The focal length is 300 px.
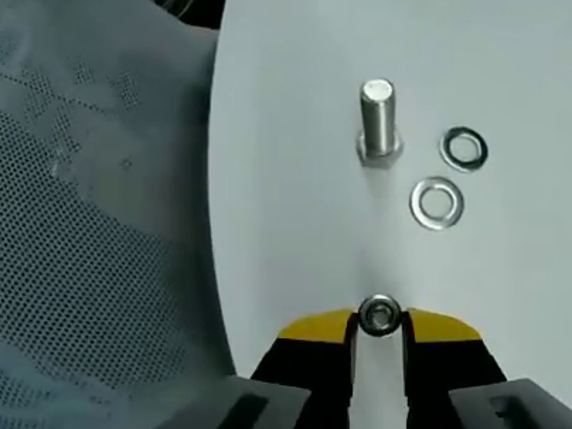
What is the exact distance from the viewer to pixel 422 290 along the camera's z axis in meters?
0.169

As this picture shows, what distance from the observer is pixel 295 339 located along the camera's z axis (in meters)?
0.090

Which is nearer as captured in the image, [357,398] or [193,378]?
[357,398]

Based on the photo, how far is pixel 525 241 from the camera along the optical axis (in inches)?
6.01

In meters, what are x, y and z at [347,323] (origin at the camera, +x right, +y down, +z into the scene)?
(0.020, 0.038, 0.098)

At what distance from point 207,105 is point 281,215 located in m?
0.161

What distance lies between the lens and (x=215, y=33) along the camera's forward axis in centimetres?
32.2

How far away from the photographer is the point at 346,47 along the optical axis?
24.3cm

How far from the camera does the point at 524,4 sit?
200 millimetres

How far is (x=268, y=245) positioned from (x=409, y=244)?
95 mm

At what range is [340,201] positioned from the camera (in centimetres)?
20.1

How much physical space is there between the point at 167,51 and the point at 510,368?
1.303 ft

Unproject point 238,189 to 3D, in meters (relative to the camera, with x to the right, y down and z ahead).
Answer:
(-0.037, -0.019, 0.229)

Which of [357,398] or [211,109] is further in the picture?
[211,109]

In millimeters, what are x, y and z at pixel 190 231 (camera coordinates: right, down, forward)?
(-82, 16, 247)

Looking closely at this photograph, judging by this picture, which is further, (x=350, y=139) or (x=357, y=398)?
(x=350, y=139)

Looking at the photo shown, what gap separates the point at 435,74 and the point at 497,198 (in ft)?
0.392

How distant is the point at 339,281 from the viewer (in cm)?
18.7

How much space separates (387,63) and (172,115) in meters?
0.204

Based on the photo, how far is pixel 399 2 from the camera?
0.806ft

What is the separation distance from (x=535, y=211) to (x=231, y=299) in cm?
22.4
